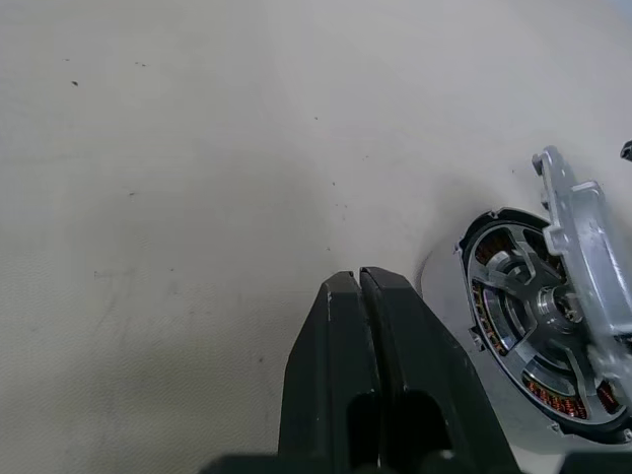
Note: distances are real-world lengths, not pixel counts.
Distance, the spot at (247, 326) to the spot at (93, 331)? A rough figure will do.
4 centimetres
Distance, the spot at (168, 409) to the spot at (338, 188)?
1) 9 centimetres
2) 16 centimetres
1)
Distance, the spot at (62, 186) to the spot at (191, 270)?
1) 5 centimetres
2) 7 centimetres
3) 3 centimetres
1)
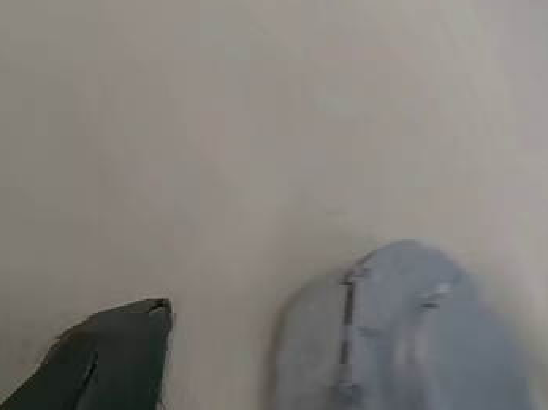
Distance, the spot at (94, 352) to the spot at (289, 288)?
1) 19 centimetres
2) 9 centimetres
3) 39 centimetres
2)
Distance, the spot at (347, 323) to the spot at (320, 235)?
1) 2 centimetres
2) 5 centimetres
2)
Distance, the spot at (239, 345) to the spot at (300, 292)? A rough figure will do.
3 centimetres
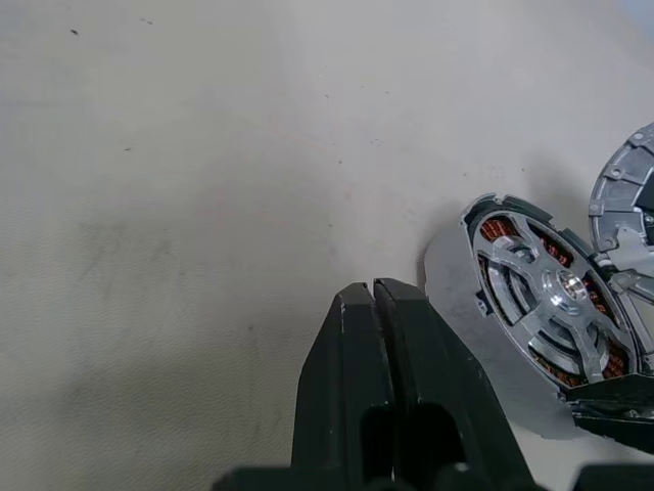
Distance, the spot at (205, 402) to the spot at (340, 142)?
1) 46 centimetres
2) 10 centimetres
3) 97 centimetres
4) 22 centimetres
2)
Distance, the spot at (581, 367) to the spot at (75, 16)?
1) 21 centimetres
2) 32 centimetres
1)
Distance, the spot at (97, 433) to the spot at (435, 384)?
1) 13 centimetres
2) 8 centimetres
2)
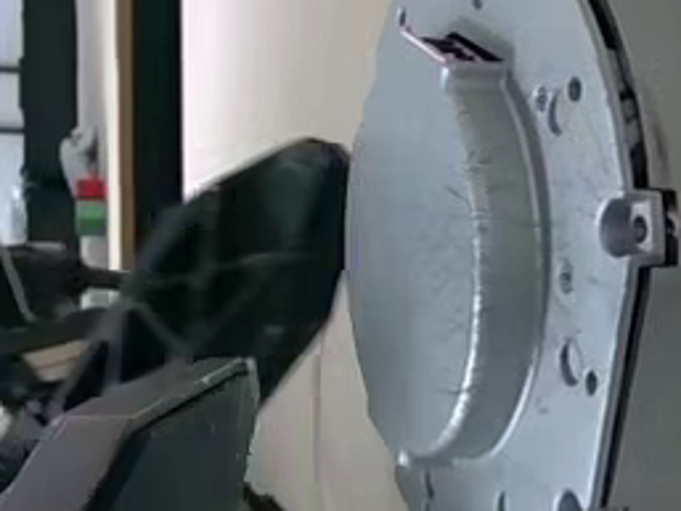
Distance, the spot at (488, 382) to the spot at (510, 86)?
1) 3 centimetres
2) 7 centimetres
1)
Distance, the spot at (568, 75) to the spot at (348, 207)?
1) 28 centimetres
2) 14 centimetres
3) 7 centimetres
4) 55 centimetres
3)
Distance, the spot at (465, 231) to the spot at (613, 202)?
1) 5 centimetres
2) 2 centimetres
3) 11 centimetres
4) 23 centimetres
2)
